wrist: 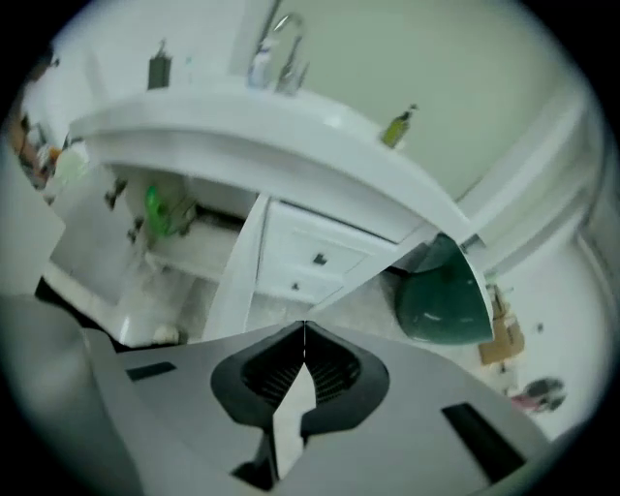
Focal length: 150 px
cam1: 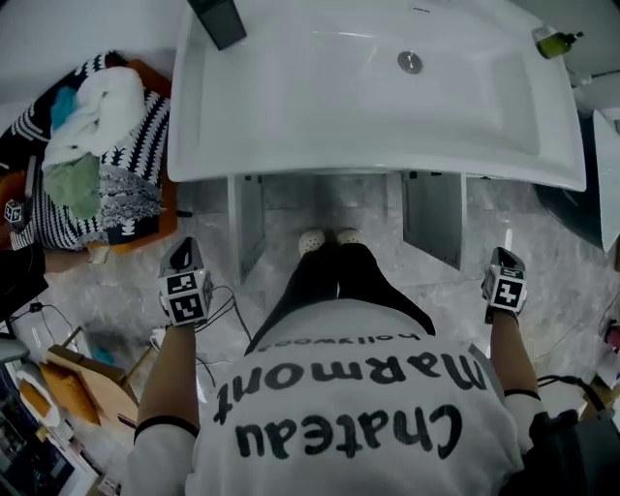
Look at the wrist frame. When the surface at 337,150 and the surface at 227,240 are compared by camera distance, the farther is the surface at 227,240.
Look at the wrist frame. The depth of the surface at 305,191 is 225 mm.
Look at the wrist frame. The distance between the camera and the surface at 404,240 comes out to 288 mm.
